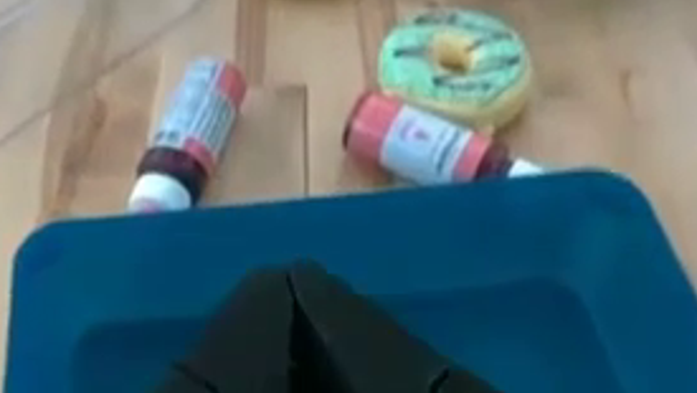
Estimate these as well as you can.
Let me check the distance from point (566, 275) to point (259, 148). Measure in inches. Digits only.
6.5
What is the depth value of point (566, 275)? Measure in inches. Digits only.
15.7
What's the as-the-crow-flies distance from point (391, 97) to point (211, 277)? Measure in inches. Digits only.
5.3
